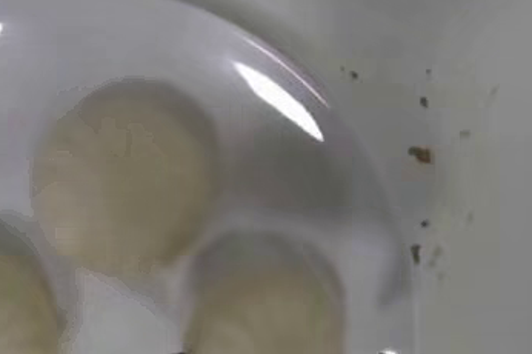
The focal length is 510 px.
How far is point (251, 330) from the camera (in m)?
0.250
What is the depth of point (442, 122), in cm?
27.9
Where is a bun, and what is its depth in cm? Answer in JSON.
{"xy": [266, 319], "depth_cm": 25.2}
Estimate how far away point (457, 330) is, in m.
0.284
